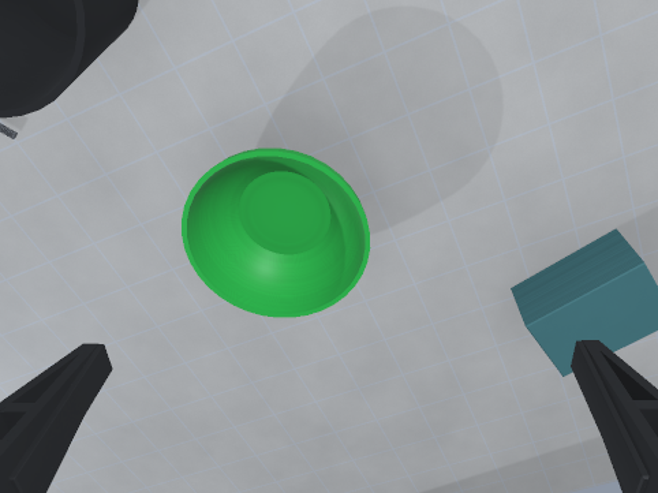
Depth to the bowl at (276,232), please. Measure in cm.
Around 36.3 centimetres
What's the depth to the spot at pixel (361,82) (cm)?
Around 31.8 centimetres
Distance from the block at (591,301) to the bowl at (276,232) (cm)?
Around 20.1 centimetres
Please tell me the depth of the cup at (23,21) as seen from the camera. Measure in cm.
Around 30.1 centimetres
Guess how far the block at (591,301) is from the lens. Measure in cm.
Around 32.4 centimetres
